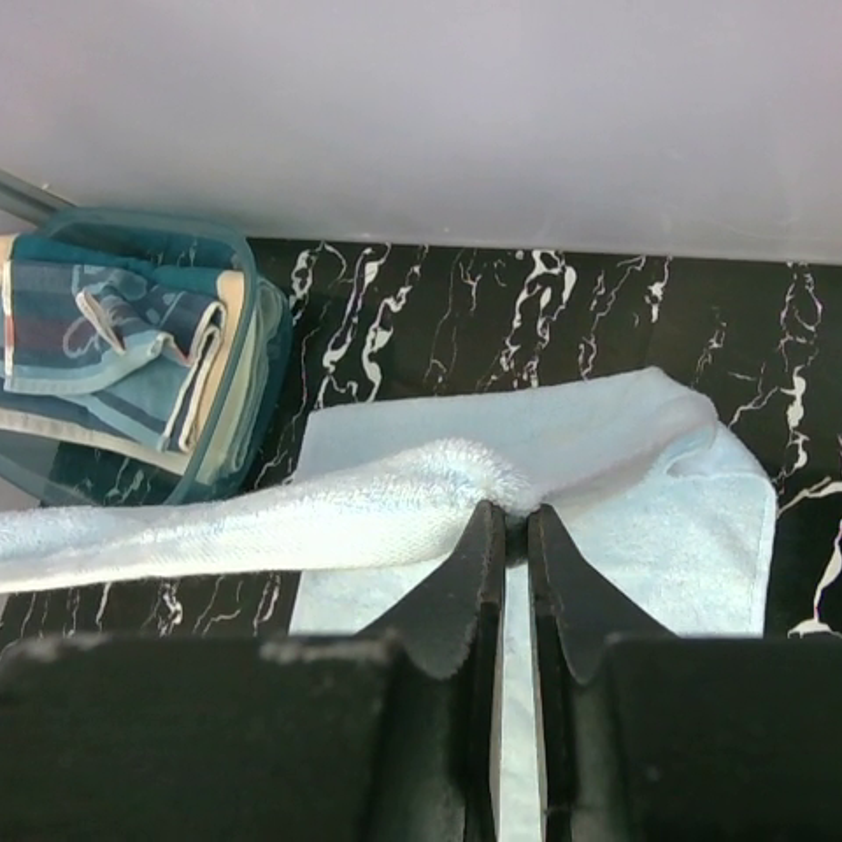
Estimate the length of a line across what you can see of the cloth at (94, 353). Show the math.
True size ≈ 14.4 cm
Endpoints: (76, 422), (117, 269)
Size in the image = √((117 − 76)² + (422 − 269)²) = 158 px
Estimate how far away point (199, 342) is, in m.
0.562
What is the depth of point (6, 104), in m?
0.466
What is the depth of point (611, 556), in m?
0.413
